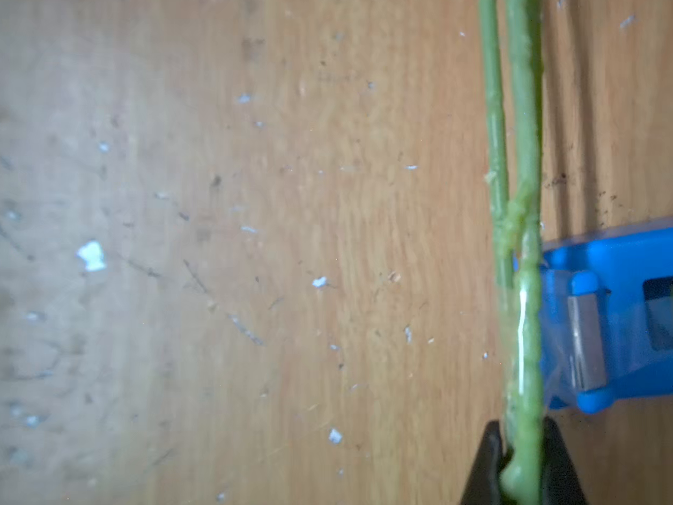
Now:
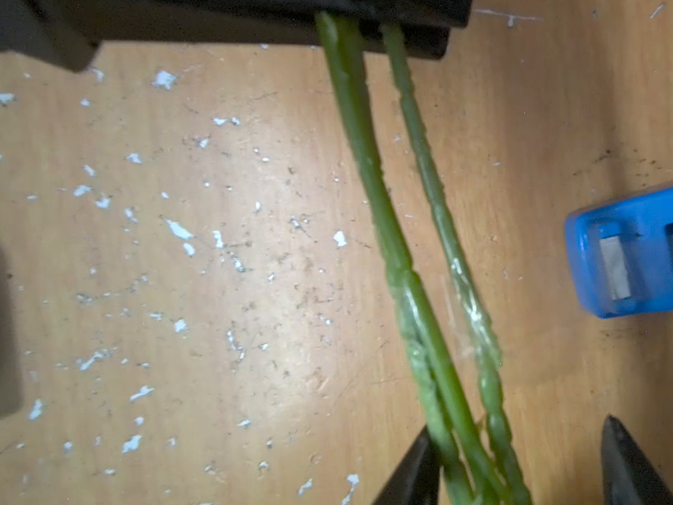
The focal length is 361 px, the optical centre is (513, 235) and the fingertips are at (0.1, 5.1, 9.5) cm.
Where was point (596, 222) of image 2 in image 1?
[566, 271]
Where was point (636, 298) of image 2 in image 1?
[610, 382]
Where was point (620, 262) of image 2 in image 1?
[595, 331]
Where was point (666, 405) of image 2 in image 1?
out of view
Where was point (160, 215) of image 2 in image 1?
out of view
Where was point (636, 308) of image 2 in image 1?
[611, 396]
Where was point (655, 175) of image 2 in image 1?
[614, 213]
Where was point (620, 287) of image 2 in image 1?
[594, 366]
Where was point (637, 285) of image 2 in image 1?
[608, 364]
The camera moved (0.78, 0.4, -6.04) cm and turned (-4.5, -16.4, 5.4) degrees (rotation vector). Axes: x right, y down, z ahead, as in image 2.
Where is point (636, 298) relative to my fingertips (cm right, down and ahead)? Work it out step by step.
Match in image 1: (610, 382)
Lens distortion: small
Without the rotation = (610, 382) rotated by (4.5, 16.4, -5.4) degrees = (743, 351)
Shift in x = 743 - 636 = 107 px
Pixels from centre = 743 - 513 = 230 px
Depth = (focal length × move right - pixels from centre × move ahead) / shift = (361 × 0.78 - 230 × (-6.04)) / 107 = (281.58 - (-1389.2)) / 107 = 1670.78 / 107 = 15.6 cm
Right of the camera = (x - centre x) × depth / focal length = (636 - 513) × 15.6 / 361 = 5.3 cm
Down from the camera = (y - centre y) × depth / focal length = (298 - 235) × 15.6 / 361 = 2.7 cm
From the fingertips = (right, down, depth) - fingertips = (5.3, 2.7, 15.6) - (0.1, 5.1, 9.5) = (5.2, -2.4, 6.1) cm
Is that point where the fingertips would close? no
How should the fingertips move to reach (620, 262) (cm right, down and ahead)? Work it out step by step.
Match in image 1: (595, 331)
Lens distortion: small
Without the rotation = (595, 331) rotated by (4.5, 16.4, -5.4) degrees = (721, 296)
Shift in x = 721 - 620 = 101 px
Pixels from centre = 721 - 513 = 208 px
Depth = (focal length × move right - pixels from centre × move ahead) / shift = (361 × 0.78 - 208 × (-6.04)) / 101 = (281.58 - (-1256.32)) / 101 = 1537.9 / 101 = 15.2 cm
Right of the camera = (x - centre x) × depth / focal length = (620 - 513) × 15.2 / 361 = 4.5 cm
Down from the camera = (y - centre y) × depth / focal length = (262 - 235) × 15.2 / 361 = 1.1 cm
From the fingertips = (right, down, depth) - fingertips = (4.5, 1.1, 15.2) - (0.1, 5.1, 9.5) = (4.4, -4.0, 5.7) cm
Is that point where the fingertips would close? no
